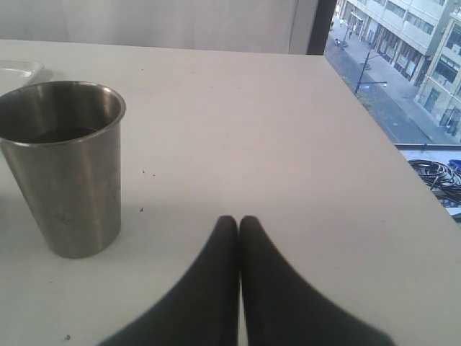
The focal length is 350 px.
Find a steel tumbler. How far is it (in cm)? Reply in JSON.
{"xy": [63, 166], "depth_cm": 23.6}
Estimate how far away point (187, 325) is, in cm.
6.2
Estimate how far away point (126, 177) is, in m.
0.39
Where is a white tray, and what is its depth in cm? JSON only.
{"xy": [18, 72], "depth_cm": 57.6}
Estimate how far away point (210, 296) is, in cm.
7.3
